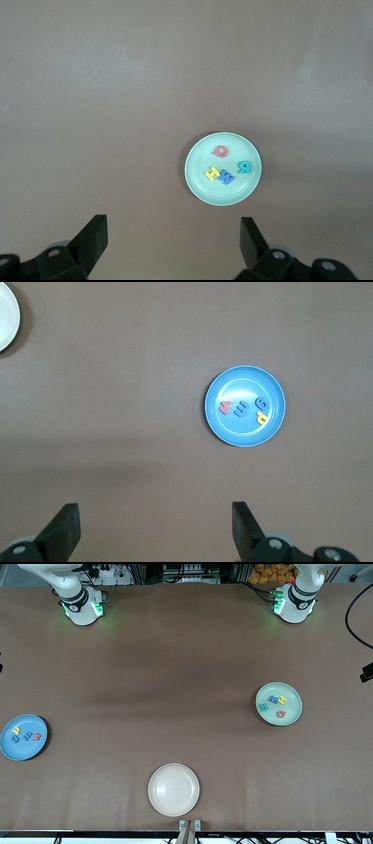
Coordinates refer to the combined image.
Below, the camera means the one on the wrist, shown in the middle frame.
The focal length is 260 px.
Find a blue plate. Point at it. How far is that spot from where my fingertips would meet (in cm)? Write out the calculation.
Where the fingertips would meet: at (156, 506), depth ≈ 16.4 cm
Blue plate: at (277, 425), depth ≈ 62.8 cm
Forward = object depth - fingertip depth = 62.8 - 16.4 = 46.4 cm
Right of the fingertips ≈ 26.4 cm
Down from the fingertips ≈ -2.6 cm
Distance = √(forward² + right² + down²) = √(46.4² + 26.4² + (-2.6)²) = 53.4 cm
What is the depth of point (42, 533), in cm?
11.6
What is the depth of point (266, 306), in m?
0.642
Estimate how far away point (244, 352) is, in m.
0.645
